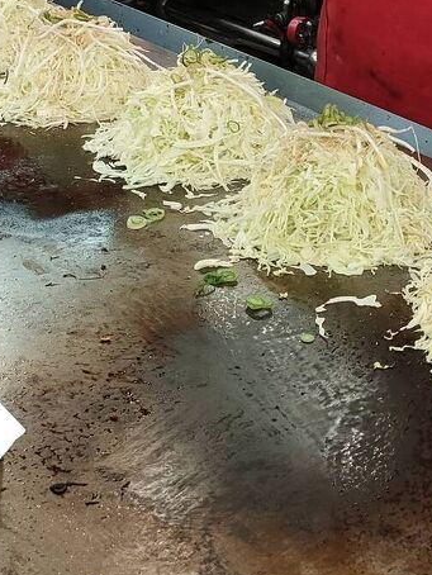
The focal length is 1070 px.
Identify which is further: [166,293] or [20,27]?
[20,27]

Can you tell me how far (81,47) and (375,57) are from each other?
31.1 inches

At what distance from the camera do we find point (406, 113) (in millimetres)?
2826

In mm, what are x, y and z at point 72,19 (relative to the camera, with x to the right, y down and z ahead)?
(-394, -737, 2899)

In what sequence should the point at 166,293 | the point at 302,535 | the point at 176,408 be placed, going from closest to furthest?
the point at 302,535 → the point at 176,408 → the point at 166,293

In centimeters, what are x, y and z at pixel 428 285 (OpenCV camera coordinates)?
(38, 0, 192)

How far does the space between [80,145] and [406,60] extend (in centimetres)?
88

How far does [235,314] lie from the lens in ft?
6.27

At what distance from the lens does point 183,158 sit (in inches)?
95.7

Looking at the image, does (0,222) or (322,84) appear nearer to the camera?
(0,222)

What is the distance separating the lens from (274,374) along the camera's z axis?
1742mm

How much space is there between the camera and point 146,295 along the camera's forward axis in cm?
197

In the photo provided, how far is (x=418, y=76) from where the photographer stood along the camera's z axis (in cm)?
275

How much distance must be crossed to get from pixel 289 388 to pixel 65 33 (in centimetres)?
152

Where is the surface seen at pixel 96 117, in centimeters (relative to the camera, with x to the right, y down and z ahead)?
(-31, -44, 274)

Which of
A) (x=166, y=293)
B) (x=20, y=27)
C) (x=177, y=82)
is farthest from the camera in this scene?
(x=20, y=27)

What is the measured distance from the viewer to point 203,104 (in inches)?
98.2

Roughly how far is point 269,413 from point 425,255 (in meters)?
0.60

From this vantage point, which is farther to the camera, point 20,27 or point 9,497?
point 20,27

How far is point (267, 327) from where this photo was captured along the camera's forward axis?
187cm

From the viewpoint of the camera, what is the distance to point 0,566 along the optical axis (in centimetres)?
137

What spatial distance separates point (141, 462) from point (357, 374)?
0.40 metres

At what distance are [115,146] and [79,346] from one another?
0.84m
